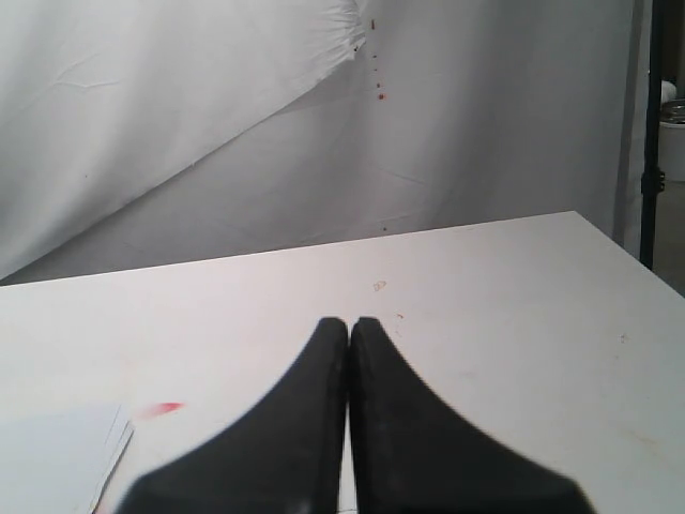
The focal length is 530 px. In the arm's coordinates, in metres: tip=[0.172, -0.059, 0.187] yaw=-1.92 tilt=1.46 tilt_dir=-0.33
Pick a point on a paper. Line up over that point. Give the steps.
Paper: at (55, 454)
Going straight down, the gripper lands: below the image
Offset right in the image ≈ -0.244 m
Offset up in the image ≈ 0.194 m
Image right, in the arm's axes = (cos(yaw), sin(yaw)) = (cos(-1.92), sin(-1.92)) = (-0.342, -0.940)
Image up, in the arm's axes = (-sin(yaw), cos(yaw)) = (0.940, -0.342)
Move = offset right · image right + offset up · image up = -0.244 · (-0.342, -0.940) + 0.194 · (0.940, -0.342) = (0.266, 0.163) m
Goal = tip + move = (0.172, -0.059) + (0.266, 0.163) = (0.438, 0.104) m
Length of the move = √(0.266² + 0.163²) = 0.312 m
Lined up before moving (within 0.02 m)? 0.312 ≥ 0.02, so no
